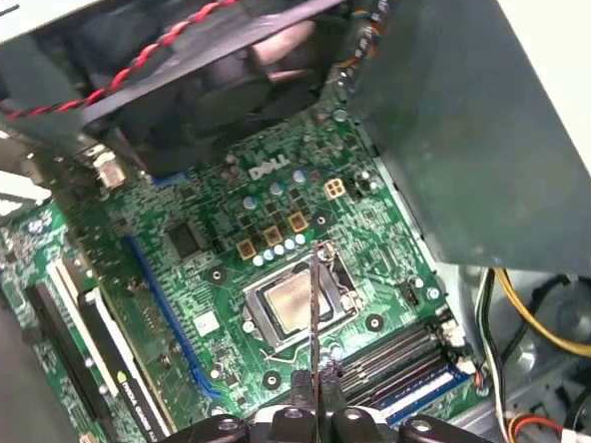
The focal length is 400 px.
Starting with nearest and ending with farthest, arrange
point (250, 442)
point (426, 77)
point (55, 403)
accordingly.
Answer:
point (250, 442) < point (426, 77) < point (55, 403)

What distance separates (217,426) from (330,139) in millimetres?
201

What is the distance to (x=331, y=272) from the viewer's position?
0.251 metres

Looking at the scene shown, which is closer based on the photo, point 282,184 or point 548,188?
point 548,188

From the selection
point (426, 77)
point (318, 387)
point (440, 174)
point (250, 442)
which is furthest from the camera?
point (440, 174)

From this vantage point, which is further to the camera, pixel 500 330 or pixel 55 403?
pixel 500 330

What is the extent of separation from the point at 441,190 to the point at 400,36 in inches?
3.21

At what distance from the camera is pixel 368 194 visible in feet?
0.857

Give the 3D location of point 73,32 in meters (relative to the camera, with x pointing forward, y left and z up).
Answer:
(0.111, 0.063, 0.053)

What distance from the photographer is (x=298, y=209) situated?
0.256 metres

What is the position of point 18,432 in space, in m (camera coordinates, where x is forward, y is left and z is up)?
(0.199, 0.145, -0.110)

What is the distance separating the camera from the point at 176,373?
20.5 centimetres

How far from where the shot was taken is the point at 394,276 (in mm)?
259

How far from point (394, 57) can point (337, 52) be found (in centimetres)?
4.5

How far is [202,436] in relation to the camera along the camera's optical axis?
0.296ft

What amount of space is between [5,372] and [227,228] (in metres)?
0.146

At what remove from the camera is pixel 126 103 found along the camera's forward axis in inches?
4.32

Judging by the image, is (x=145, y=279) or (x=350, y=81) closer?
(x=145, y=279)

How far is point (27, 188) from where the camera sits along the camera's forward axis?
0.210m

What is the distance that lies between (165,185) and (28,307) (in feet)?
0.367

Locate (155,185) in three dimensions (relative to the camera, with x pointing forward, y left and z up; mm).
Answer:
(247, 88, 23)

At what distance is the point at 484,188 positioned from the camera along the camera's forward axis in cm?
17.8

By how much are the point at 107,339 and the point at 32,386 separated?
0.314 ft
